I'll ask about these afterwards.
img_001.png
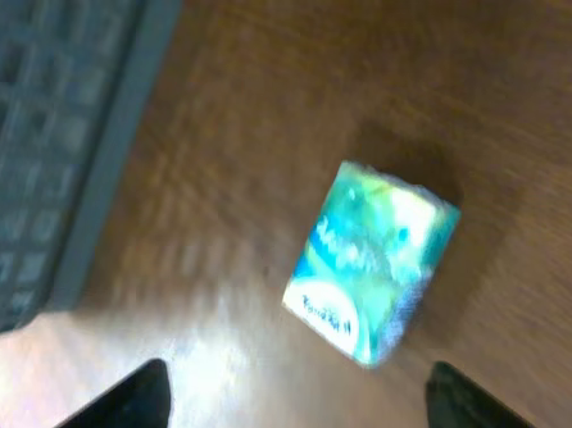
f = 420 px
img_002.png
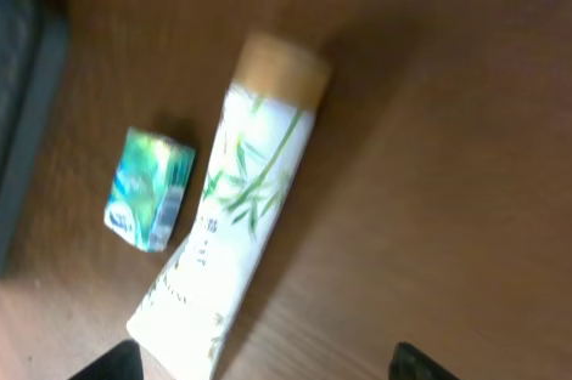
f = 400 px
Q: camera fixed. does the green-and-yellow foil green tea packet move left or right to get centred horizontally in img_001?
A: left
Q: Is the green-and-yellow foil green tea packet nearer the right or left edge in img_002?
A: left
